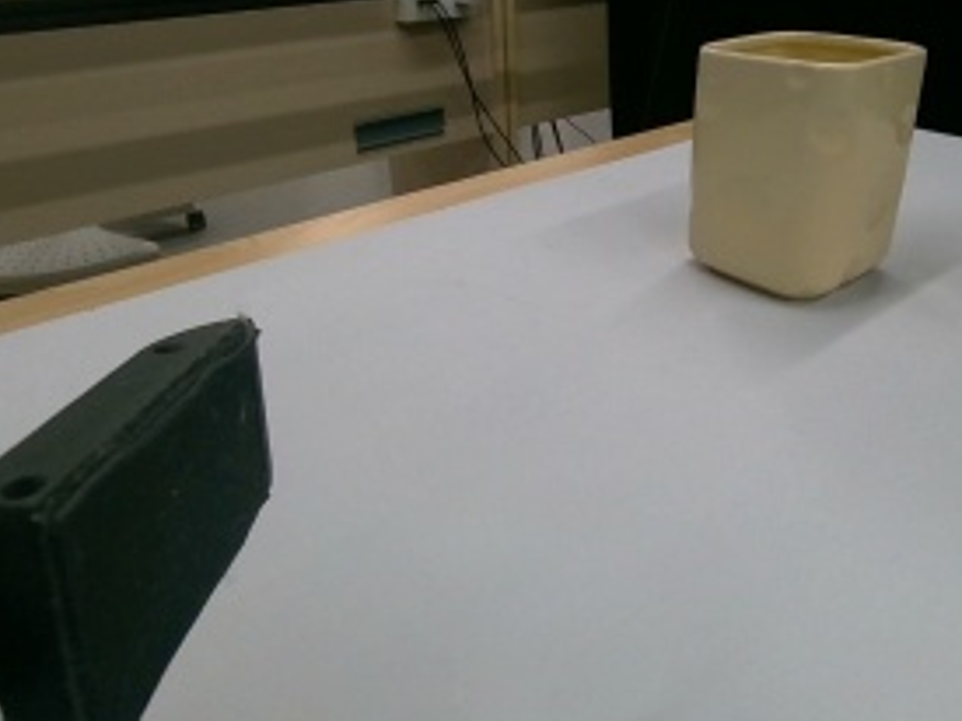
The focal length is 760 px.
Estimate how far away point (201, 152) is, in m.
1.39
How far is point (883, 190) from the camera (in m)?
0.35
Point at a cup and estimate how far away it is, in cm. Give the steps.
Pixel: (802, 159)
Edge pixels: (694, 158), (903, 173)
Size in pixels = √((903 − 694)² + (173 − 158)²) = 210 px
Real size ≈ 9.6 cm
Distance from the camera = focal length × real size ÷ size in pixels = 760 × 9.6 ÷ 210 = 34.7 cm
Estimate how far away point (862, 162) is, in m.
0.33
